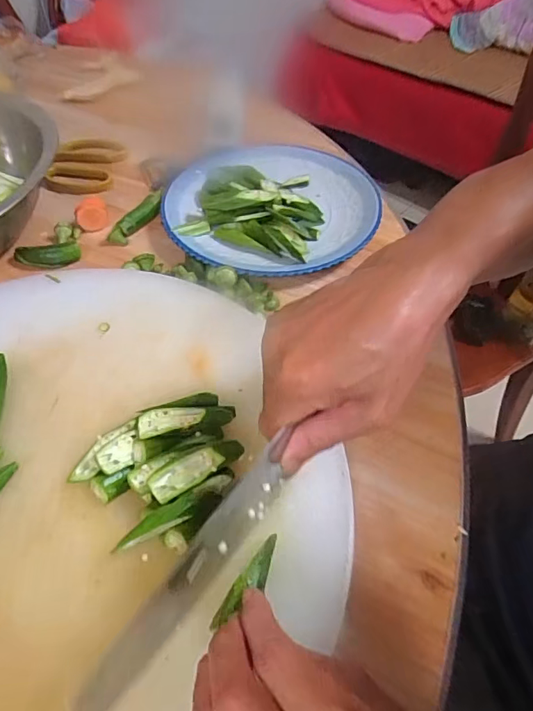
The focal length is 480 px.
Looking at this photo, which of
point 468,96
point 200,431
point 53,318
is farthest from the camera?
point 468,96

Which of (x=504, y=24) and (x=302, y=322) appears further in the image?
(x=504, y=24)

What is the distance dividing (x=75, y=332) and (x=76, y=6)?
97.0cm

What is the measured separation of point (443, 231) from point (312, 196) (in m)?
0.30

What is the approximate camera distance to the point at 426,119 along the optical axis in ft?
4.81

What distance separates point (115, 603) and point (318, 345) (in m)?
0.20

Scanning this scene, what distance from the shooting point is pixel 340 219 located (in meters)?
0.53

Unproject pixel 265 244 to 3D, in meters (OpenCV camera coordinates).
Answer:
(-0.002, -0.116, 0.501)

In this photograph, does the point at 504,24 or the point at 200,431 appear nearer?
the point at 200,431

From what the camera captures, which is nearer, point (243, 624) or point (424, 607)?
point (243, 624)

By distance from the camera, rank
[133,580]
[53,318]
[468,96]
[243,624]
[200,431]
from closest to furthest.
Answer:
[243,624]
[133,580]
[200,431]
[53,318]
[468,96]

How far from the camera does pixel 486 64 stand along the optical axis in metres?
1.48

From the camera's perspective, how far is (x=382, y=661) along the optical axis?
30.8 cm

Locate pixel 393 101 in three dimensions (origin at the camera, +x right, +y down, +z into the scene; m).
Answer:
(0.384, -0.773, 1.457)

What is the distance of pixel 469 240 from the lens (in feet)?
0.97

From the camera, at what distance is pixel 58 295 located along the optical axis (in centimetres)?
43.1

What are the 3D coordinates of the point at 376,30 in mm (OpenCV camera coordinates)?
(355, -1049, 1534)

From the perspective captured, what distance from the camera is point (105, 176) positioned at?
0.60 meters

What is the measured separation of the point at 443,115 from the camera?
1447mm

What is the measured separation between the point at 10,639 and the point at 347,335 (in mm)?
254

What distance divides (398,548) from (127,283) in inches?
12.40

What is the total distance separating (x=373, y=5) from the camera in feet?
5.05

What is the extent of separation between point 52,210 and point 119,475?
0.39 m
